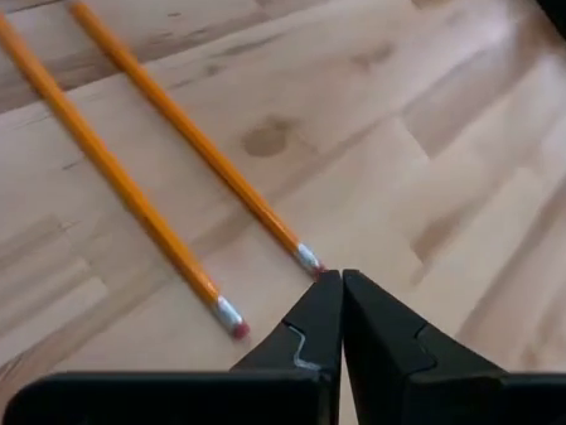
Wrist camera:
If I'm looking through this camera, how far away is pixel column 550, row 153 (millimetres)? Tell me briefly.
Pixel column 550, row 153 sits 343 millimetres from the camera.
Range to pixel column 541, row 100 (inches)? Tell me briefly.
Measured from the camera, pixel column 541, row 100 is 14.5 inches away.
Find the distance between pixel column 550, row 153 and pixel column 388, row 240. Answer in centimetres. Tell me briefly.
Going straight from pixel column 550, row 153 to pixel column 388, row 240 covers 21.4 centimetres.
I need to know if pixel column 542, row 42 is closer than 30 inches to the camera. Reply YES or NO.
YES
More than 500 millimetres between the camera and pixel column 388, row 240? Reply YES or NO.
NO
